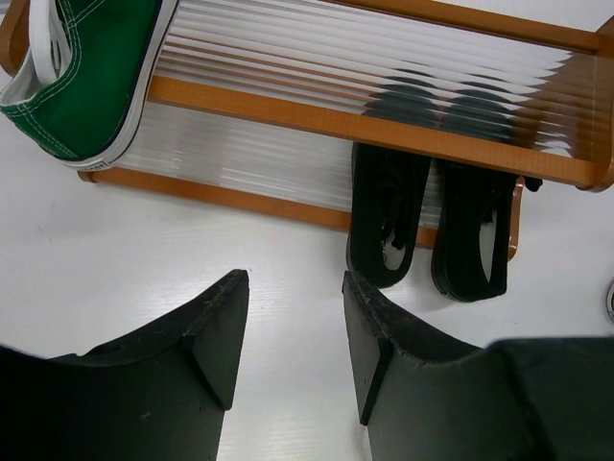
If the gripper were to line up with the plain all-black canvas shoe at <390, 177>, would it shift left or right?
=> Right.
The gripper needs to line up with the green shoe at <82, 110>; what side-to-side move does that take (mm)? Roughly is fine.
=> Left: 140 mm.
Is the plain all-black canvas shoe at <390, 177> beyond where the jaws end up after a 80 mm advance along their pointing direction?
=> Yes.
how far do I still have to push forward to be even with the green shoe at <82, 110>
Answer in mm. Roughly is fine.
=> 131 mm.
